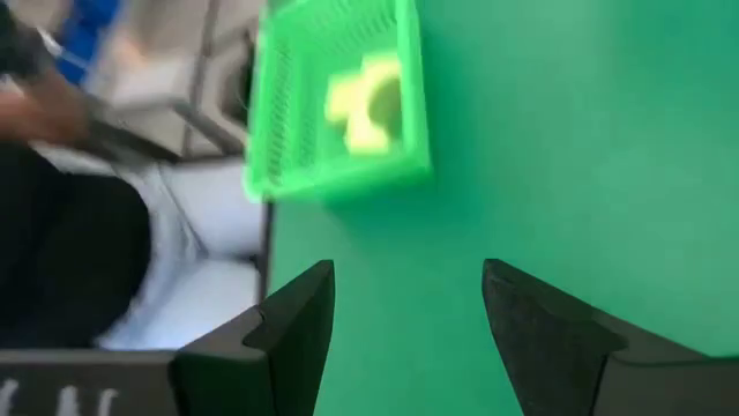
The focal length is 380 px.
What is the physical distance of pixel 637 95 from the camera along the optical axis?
0.182 metres

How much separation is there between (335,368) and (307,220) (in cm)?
10.8

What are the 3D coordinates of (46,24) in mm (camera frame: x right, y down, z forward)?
(-2189, -1242, 2477)

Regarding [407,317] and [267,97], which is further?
[267,97]

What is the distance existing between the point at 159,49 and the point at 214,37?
703 mm

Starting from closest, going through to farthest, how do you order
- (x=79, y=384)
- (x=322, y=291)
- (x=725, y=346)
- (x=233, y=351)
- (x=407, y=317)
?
(x=79, y=384) → (x=233, y=351) → (x=322, y=291) → (x=725, y=346) → (x=407, y=317)

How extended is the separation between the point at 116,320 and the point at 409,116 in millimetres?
485

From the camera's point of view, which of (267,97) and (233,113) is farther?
(233,113)

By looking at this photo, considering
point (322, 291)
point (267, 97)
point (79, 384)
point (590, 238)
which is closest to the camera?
point (79, 384)

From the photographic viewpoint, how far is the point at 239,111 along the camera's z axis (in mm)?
310

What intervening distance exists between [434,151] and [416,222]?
0.047 meters

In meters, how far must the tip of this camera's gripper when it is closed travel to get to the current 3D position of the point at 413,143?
0.097

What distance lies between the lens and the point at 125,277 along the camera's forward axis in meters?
0.472

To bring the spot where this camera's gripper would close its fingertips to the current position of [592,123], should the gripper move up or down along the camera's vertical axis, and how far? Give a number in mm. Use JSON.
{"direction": "up", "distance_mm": 63}

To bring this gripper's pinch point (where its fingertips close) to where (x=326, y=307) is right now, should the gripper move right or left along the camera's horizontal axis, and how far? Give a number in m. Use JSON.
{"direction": "left", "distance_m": 0.021}

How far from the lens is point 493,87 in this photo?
0.751 feet

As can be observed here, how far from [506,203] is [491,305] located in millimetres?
118

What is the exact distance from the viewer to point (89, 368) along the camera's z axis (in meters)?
0.034

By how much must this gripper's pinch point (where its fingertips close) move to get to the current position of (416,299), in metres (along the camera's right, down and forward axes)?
(0.016, 0.035, 0.109)

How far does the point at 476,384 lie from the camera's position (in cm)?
18.7

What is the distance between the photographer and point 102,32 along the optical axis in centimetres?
266.9

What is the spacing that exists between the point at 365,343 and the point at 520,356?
0.159m

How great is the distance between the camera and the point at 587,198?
0.182m

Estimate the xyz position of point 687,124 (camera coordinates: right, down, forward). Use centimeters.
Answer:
(14.4, -3.9, 16.8)

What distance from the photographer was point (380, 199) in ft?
0.829

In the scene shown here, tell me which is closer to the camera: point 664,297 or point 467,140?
point 664,297

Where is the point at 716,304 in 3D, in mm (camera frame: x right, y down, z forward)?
(137, 38, 145)
